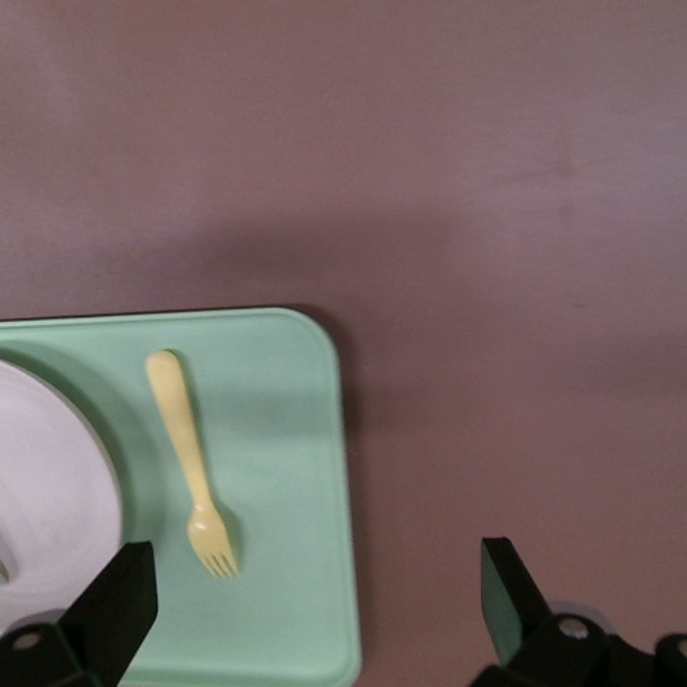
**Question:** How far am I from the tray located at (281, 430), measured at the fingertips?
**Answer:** 180 mm

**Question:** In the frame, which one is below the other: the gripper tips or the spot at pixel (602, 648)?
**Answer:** the spot at pixel (602, 648)

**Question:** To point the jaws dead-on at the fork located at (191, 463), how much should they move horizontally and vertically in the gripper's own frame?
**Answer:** 92 mm left / 36 mm down

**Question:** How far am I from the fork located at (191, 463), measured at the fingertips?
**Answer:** 210 mm

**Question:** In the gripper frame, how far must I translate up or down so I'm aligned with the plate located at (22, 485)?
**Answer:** 60 mm down

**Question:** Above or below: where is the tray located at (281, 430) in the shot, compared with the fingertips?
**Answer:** above

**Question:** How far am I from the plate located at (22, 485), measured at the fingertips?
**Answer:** 303 mm

